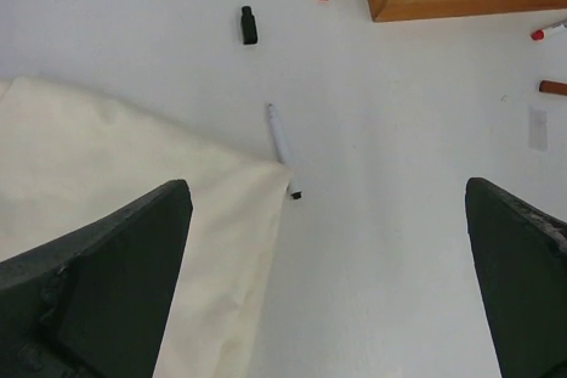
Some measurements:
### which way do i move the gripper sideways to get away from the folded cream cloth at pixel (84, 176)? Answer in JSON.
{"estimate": "right"}

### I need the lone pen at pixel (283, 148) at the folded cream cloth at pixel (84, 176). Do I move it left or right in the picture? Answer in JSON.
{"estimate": "left"}

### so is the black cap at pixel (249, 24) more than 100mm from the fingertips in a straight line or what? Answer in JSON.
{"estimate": true}

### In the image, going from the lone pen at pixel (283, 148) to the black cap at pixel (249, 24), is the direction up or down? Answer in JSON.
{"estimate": "up"}

